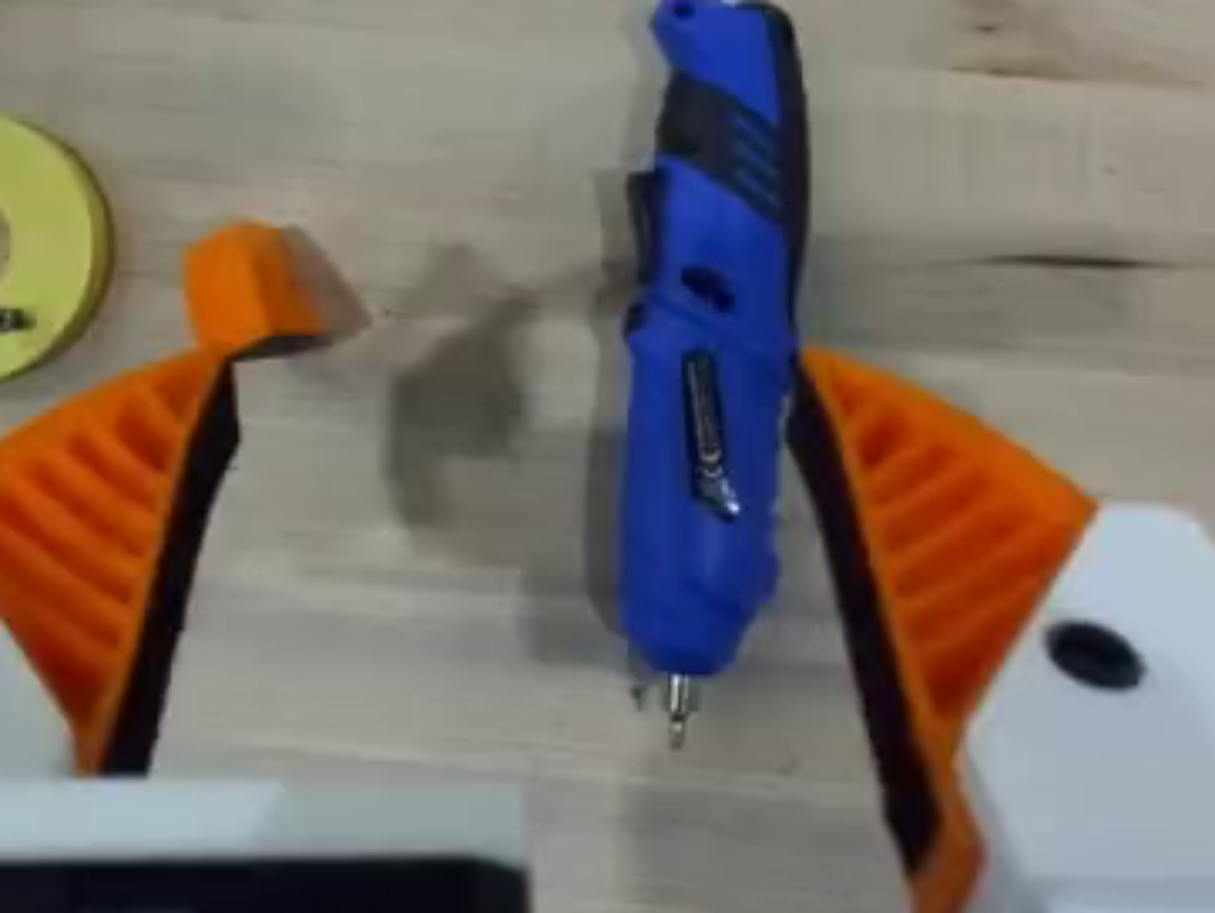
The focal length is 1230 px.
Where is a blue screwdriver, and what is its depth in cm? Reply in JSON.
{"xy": [723, 186], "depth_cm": 36.4}
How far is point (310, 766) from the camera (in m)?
0.405
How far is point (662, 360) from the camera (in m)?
0.364
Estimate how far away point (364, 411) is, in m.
0.405
